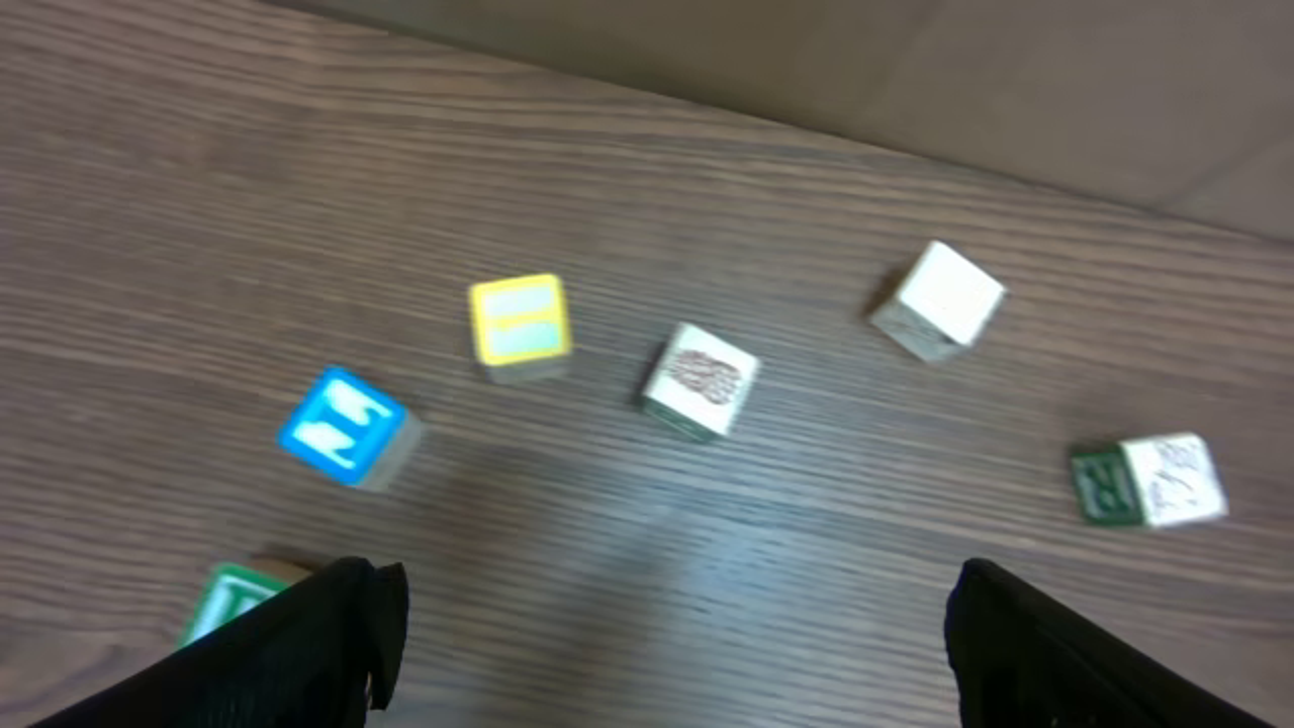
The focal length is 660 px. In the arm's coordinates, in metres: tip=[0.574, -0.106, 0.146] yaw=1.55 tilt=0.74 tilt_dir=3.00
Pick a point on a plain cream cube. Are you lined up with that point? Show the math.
Plain cream cube: at (945, 302)
Spot straight below the gripper: (599, 571)
Offset right in the image ≈ 0.125 m
Offset up in the image ≈ 0.098 m
Image right, in the arm's axes = (cos(yaw), sin(yaw)) = (cos(1.55), sin(1.55)) = (0.021, 1.000)
Image up, in the arm's axes = (-sin(yaw), cos(yaw)) = (-1.000, 0.021)
Move = offset right × image right + offset up × image up = 0.125 × (0.021, 1.000) + 0.098 × (-1.000, 0.021) = (-0.095, 0.127) m
Goal = tip + move = (0.574, -0.106) + (-0.095, 0.127) = (0.479, 0.021) m
Length of the move = √((-0.095)² + 0.127²) = 0.159 m
Lined up (within 0.02 m)? 0.159 ≥ 0.02, so no
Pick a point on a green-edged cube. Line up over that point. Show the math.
Green-edged cube: at (702, 377)
Spot straight below the gripper: (599, 571)
Offset right in the image ≈ 0.033 m
Offset up in the image ≈ 0.066 m
Image right, in the arm's axes = (cos(yaw), sin(yaw)) = (cos(1.55), sin(1.55)) = (0.021, 1.000)
Image up, in the arm's axes = (-sin(yaw), cos(yaw)) = (-1.000, 0.021)
Move = offset right × image right + offset up × image up = 0.033 × (0.021, 1.000) + 0.066 × (-1.000, 0.021) = (-0.065, 0.034) m
Goal = tip + move = (0.574, -0.106) + (-0.065, 0.034) = (0.509, -0.072) m
Length of the move = √((-0.065)² + 0.034²) = 0.073 m
Already lined up (within 0.02 m)? 0.073 ≥ 0.02, so no
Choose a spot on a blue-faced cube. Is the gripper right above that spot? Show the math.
Blue-faced cube: at (352, 433)
Spot straight below the gripper: (599, 571)
Offset right in the image ≈ -0.082 m
Offset up in the image ≈ 0.043 m
Image right, in the arm's axes = (cos(yaw), sin(yaw)) = (cos(1.55), sin(1.55)) = (0.021, 1.000)
Image up, in the arm's axes = (-sin(yaw), cos(yaw)) = (-1.000, 0.021)
Move = offset right × image right + offset up × image up = -0.082 × (0.021, 1.000) + 0.043 × (-1.000, 0.021) = (-0.045, -0.081) m
Goal = tip + move = (0.574, -0.106) + (-0.045, -0.081) = (0.529, -0.187) m
Length of the move = √((-0.045)² + (-0.081)²) = 0.093 m
Lined up (within 0.02 m)? 0.093 ≥ 0.02, so no
